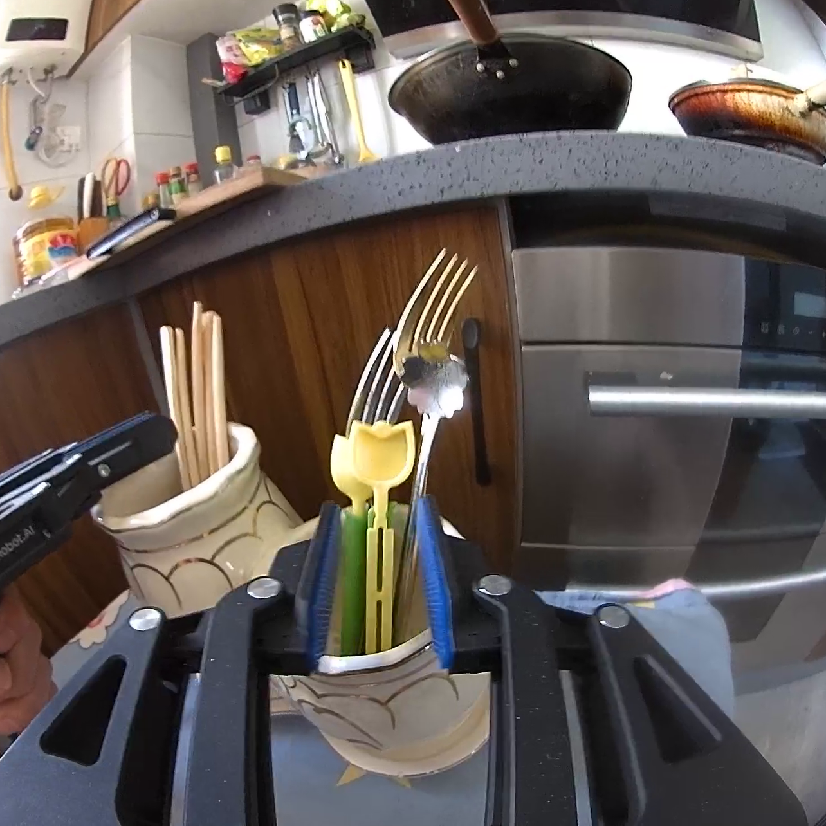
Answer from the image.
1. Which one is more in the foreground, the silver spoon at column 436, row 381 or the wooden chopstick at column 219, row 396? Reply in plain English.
Weighing the silver spoon at column 436, row 381 against the wooden chopstick at column 219, row 396 for camera distance, the nearer is the silver spoon.
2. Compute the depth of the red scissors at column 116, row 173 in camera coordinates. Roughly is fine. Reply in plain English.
Judging by eye, the red scissors at column 116, row 173 are 66 centimetres from the camera.
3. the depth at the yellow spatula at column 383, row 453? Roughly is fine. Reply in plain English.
The yellow spatula at column 383, row 453 appears at a camera distance of 15 centimetres.
